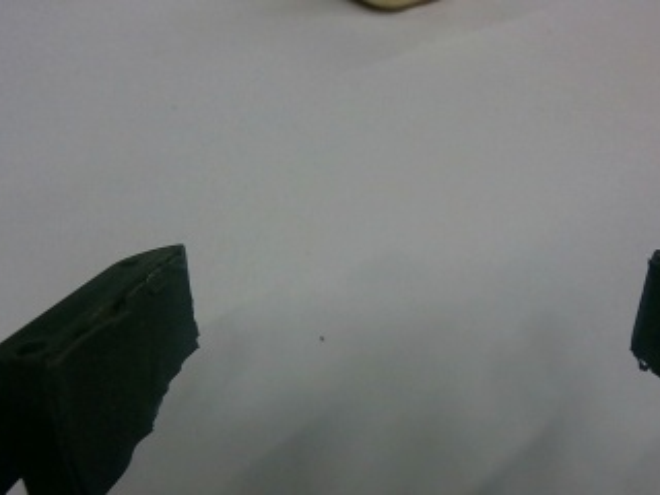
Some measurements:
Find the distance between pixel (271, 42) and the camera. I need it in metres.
Approx. 0.263 m
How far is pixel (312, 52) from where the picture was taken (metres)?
Approx. 0.255 m
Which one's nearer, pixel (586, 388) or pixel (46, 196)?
Pixel (586, 388)
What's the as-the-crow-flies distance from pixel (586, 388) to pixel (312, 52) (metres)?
Approx. 0.218 m
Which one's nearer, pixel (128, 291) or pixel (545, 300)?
Pixel (128, 291)
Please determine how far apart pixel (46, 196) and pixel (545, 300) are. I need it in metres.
Approx. 0.187 m
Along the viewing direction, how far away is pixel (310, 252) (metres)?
Approx. 0.159 m
